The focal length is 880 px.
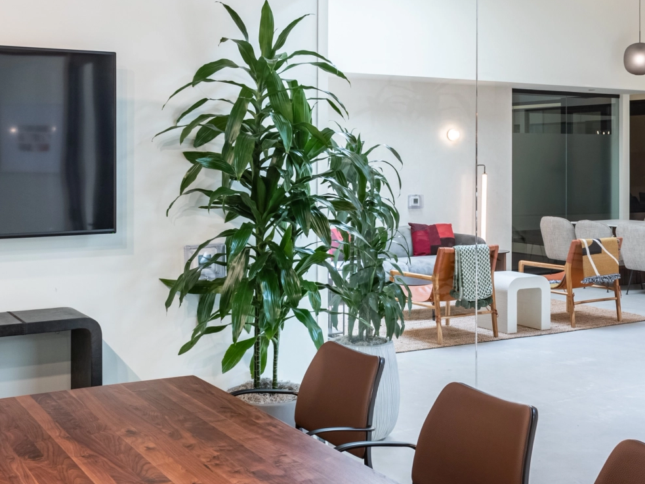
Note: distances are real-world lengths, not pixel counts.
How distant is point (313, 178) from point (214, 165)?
541 mm

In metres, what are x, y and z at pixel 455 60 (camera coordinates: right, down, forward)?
(0.64, -0.87, 4.17)

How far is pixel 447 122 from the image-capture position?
14.0ft

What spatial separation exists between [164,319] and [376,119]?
5.11 feet

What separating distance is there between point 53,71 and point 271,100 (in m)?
1.06

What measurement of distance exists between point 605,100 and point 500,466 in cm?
173

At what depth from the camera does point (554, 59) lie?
147 inches

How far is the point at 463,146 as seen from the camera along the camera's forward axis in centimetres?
422

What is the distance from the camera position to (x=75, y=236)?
14.8ft

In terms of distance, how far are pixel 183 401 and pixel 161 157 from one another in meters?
1.90

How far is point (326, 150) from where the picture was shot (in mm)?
4598

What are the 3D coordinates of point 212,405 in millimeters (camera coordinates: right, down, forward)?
(-372, 552, 3073)

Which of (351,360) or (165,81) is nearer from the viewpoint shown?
(351,360)

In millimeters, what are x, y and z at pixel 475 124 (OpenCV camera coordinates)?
(724, -556, 4119)

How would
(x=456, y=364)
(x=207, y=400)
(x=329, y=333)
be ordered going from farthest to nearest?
(x=329, y=333)
(x=456, y=364)
(x=207, y=400)

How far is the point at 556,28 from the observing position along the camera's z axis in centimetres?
369

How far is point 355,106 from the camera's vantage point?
4862mm

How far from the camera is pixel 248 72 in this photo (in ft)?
15.4

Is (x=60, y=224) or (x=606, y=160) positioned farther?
(x=60, y=224)

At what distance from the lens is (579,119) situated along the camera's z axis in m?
3.65

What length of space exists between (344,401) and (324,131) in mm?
1677

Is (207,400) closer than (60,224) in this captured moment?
Yes

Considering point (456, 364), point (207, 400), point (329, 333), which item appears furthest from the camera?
point (329, 333)
